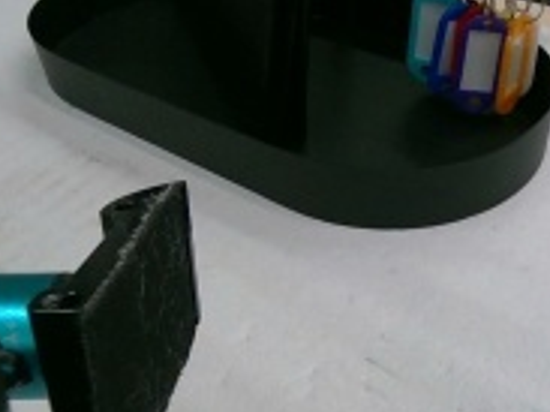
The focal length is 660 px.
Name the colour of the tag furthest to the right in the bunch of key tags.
Orange
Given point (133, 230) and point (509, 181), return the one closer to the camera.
Point (133, 230).
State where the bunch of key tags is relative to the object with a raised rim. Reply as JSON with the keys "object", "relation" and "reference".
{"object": "key tags", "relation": "in", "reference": "tray"}
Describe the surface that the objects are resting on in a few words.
A plain whitish surface
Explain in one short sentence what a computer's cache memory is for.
It keeps frequently used data close to the processor so it can be reached faster.
